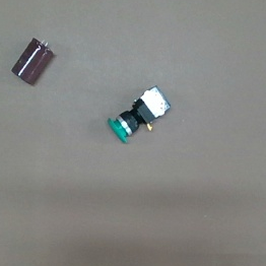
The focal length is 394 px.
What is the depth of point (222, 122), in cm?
52.3
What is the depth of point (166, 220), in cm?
54.5
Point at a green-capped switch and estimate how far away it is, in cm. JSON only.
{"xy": [138, 115], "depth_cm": 50.2}
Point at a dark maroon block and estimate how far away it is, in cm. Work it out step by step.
Location: (32, 61)
Endpoints: (21, 79), (45, 44)
Size in pixels = √((45 - 21)² + (79 - 44)²) = 42 px
Physical size ≈ 5.3 cm
Distance from the camera = focal length × physical size / size in pixels = 394 × 5.3 / 42 = 49.7 cm
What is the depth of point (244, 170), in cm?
53.3
